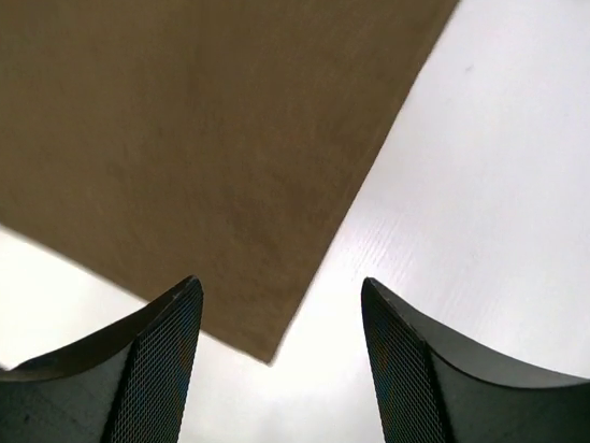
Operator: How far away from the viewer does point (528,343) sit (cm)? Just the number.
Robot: 34.4
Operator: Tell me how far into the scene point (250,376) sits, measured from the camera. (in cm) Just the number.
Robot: 34.6
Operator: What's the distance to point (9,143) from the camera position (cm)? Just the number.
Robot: 32.9
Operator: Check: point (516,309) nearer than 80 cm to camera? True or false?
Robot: true
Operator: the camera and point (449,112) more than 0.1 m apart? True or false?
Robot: true
